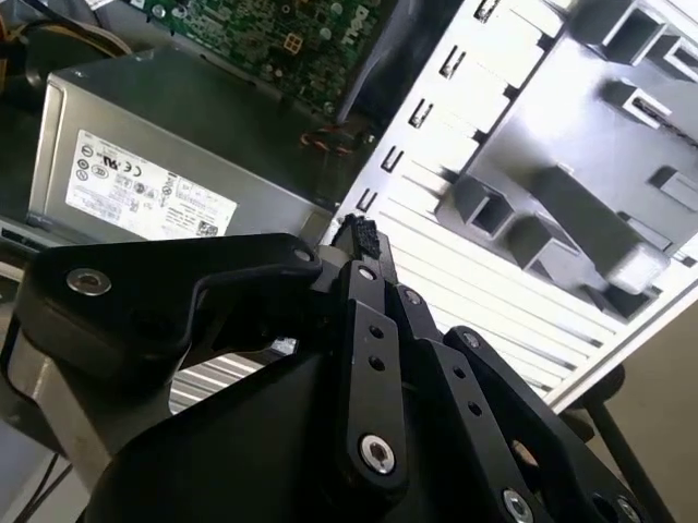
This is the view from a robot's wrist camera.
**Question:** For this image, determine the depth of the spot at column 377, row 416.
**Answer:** It's roughly 70 mm from the lens.

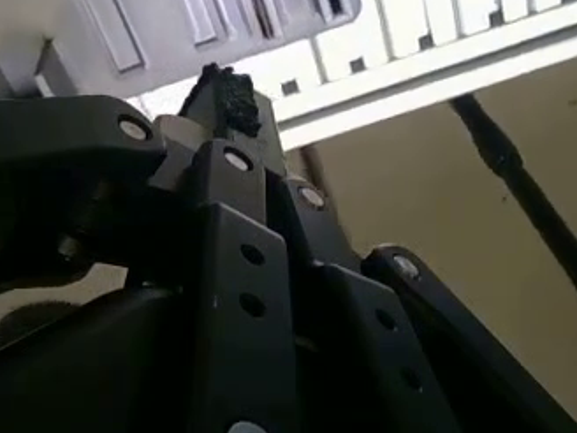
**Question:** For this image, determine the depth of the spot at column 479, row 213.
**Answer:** It's roughly 1506 mm from the lens.

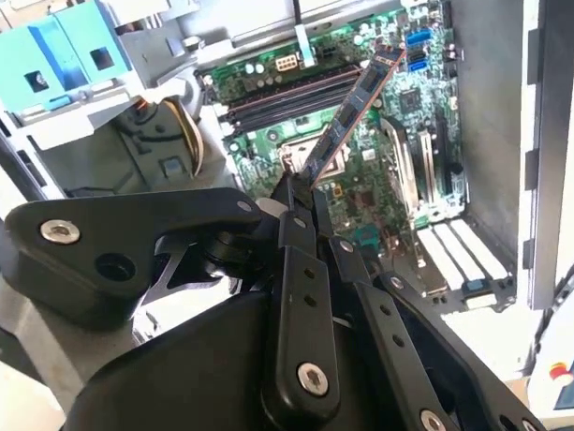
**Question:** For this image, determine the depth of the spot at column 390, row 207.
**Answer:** It's roughly 441 mm from the lens.

